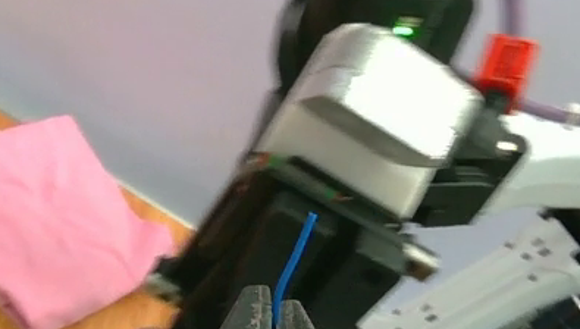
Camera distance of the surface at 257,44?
I'd say 75.3 cm.
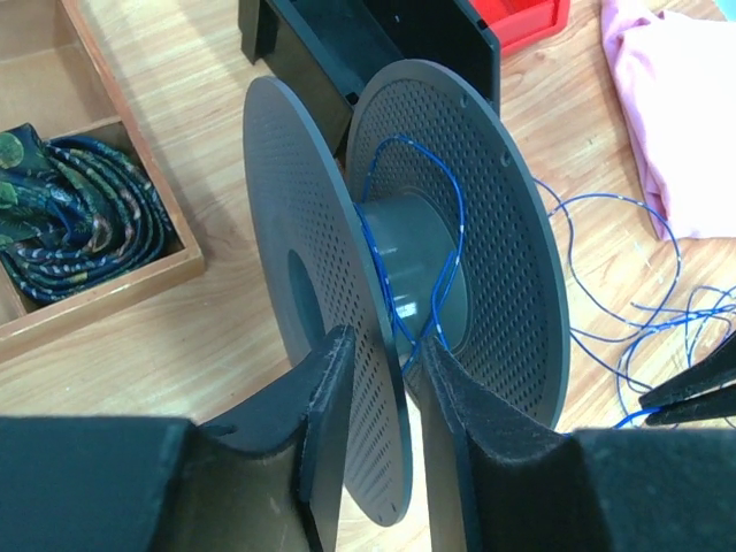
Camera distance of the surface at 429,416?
I'd say 11.1 cm.
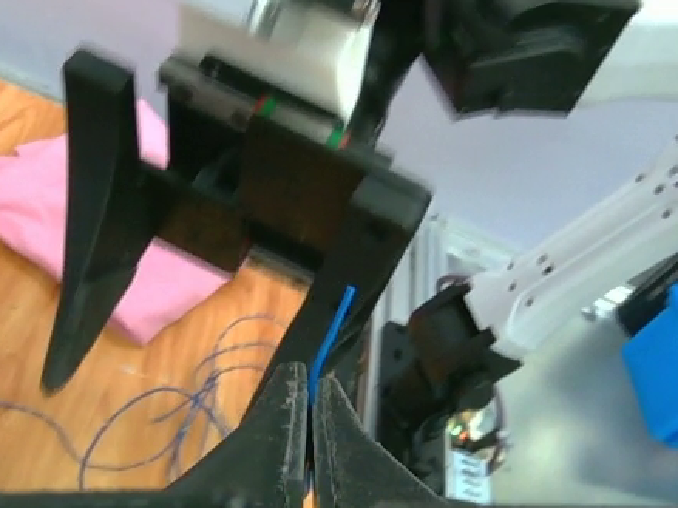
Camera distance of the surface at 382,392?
I'd say 62.9 cm.
